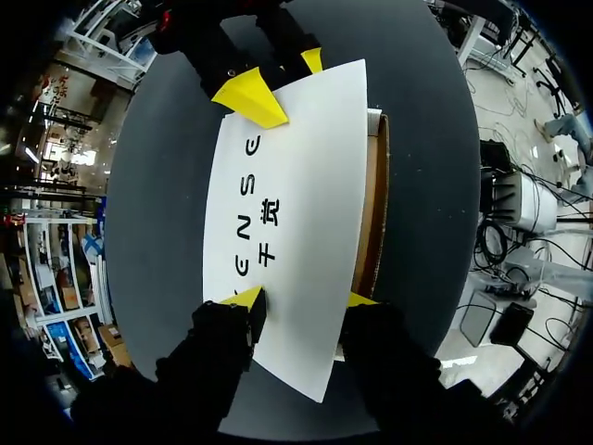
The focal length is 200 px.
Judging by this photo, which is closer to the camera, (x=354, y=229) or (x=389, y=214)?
(x=354, y=229)

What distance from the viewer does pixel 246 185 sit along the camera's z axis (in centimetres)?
12.3

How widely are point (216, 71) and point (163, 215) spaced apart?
23.2cm

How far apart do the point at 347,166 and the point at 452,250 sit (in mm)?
142

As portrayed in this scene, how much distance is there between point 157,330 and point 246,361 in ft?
1.125

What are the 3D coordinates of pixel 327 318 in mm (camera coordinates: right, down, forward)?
(14, 47, 81)

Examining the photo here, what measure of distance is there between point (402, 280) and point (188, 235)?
0.239 meters

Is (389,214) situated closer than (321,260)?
No

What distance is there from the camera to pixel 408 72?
0.470 feet

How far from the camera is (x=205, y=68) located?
69mm

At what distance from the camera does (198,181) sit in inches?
8.28

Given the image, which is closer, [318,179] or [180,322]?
[318,179]

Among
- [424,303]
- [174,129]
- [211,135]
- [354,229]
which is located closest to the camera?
[354,229]

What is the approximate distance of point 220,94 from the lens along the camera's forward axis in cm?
8.0

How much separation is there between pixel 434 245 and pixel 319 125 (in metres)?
0.140

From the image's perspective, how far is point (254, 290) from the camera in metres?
0.102

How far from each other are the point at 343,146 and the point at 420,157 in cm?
11.3

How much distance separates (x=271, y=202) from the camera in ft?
0.349

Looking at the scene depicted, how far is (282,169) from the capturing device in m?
0.103

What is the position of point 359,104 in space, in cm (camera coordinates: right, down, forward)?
(2.8, -5.2, 7.5)

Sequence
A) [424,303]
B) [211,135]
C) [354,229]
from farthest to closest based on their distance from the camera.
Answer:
[211,135]
[424,303]
[354,229]

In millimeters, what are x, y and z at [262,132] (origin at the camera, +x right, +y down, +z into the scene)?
(-23, -56, 118)

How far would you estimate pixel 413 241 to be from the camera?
0.147 metres
